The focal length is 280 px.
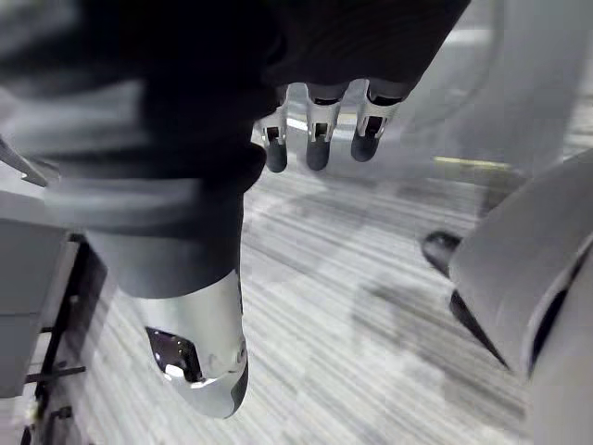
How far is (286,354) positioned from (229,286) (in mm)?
683

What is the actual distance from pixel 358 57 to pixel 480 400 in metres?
0.618

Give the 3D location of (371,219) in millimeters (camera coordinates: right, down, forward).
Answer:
(184, -30, 622)

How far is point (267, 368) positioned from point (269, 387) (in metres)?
0.046

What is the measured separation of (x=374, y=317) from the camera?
59.3 cm

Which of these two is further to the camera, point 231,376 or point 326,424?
point 326,424

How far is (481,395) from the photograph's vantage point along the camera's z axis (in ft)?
1.581

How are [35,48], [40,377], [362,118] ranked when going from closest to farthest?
1. [35,48]
2. [362,118]
3. [40,377]

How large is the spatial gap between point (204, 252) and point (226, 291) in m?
0.016

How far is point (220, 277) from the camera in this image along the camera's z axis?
73mm

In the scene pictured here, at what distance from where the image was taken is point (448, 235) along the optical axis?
528 mm

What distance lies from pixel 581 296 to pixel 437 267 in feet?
1.633

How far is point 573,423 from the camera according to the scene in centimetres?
7.2

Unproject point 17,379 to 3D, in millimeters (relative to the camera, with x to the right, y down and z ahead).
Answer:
(-1206, 656, 1224)

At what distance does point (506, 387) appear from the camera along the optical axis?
46.4 cm

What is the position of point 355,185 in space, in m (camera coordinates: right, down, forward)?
(0.154, -0.107, 0.641)

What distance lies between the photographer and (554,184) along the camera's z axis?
0.110 meters

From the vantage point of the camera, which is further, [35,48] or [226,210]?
[226,210]

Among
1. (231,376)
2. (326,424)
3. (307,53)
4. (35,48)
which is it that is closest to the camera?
(35,48)

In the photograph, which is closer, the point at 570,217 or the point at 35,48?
the point at 35,48

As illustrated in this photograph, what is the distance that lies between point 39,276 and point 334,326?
1290 millimetres

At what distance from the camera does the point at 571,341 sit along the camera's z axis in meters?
0.081

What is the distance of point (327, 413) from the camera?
61.8 cm
